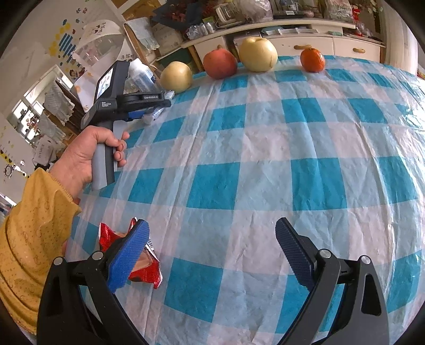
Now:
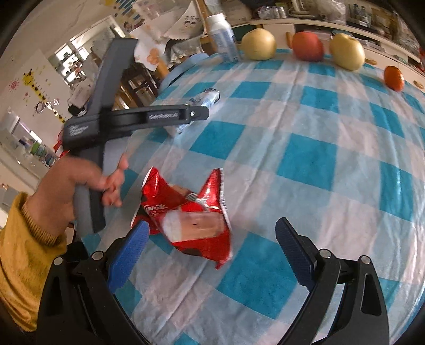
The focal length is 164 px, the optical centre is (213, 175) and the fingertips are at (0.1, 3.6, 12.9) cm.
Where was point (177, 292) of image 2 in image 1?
[142, 311]
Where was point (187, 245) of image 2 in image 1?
[133, 275]
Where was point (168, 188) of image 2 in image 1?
[115, 236]
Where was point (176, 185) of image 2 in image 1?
[121, 232]
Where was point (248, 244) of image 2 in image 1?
[175, 266]
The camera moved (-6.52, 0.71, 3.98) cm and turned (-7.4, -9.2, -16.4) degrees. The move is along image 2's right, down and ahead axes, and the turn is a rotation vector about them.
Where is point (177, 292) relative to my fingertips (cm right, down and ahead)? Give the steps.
Same point in image 1: (142, 311)
Lens distortion: too large to triangulate
Depth by eye ≈ 11.7 cm
Right of the camera ≈ -3.2 cm
Down from the camera ≈ 10.5 cm
Offset = (right, down, depth) - fingertips = (-3.2, 10.5, 11.7) - (0.1, 3.6, 12.9) = (-3.3, 6.9, -1.2) cm
Between the fingers? no
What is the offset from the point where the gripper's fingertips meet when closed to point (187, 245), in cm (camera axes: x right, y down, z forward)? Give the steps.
Same point in image 1: (133, 275)
Lens distortion: too large to triangulate
Depth by eye ≈ 11.9 cm
Right of the camera ≈ -2.1 cm
Down from the camera ≈ 5.5 cm
Offset = (right, down, depth) - fingertips = (-2.1, 5.5, 11.9) - (0.1, 3.6, 12.9) = (-2.2, 1.9, -1.0) cm
Between the fingers? maybe
